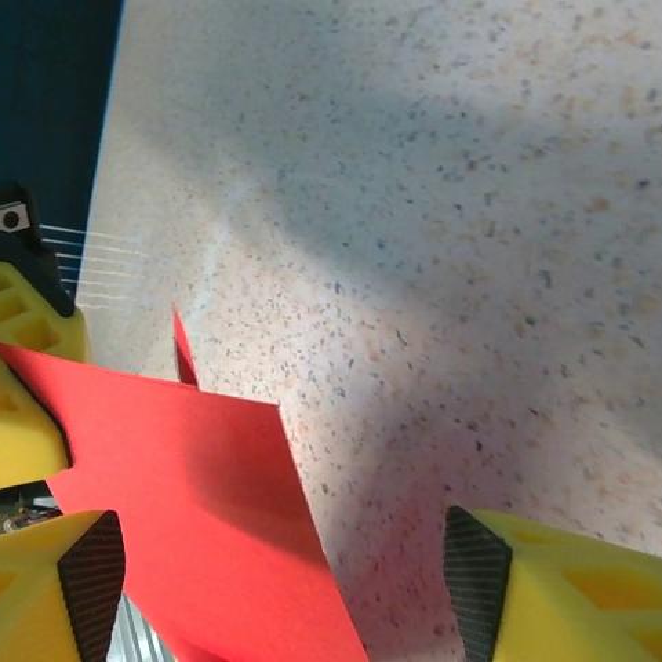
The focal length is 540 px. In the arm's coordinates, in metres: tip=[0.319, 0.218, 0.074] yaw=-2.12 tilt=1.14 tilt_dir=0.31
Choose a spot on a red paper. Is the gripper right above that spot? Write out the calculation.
Red paper: at (229, 578)
Where the gripper would land: (285, 536)
Error right in the picture ≈ -0.033 m
Error up in the picture ≈ -0.015 m
Picture right, in the arm's axes = (cos(yaw), sin(yaw)) = (cos(-2.12), sin(-2.12)) = (-0.522, -0.853)
Picture up, in the arm's axes = (-sin(yaw), cos(yaw)) = (0.853, -0.522)
Move = error right × picture right + error up × picture up = -0.033 × (-0.522, -0.853) + (-0.015) × (0.853, -0.522) = (0.004, 0.036) m
Goal = tip + move = (0.319, 0.218) + (0.004, 0.036) = (0.323, 0.254) m
Distance to move = √(0.004² + 0.036²) = 0.036 m
Lined up (within 0.02 m)? 0.036 ≥ 0.02, so no
